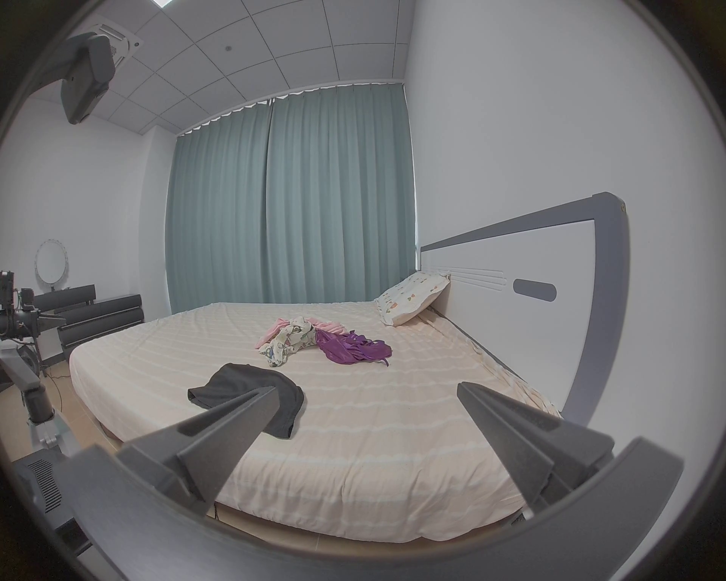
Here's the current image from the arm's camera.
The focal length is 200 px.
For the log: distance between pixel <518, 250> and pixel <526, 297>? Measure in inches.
5.1 in.
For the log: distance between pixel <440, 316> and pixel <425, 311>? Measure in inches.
4.1 in.
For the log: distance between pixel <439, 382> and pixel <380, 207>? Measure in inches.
70.0 in.
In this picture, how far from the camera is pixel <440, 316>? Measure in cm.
108.6 cm.
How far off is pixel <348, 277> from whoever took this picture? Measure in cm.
200.1 cm.
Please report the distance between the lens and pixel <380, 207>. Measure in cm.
189.2 cm.
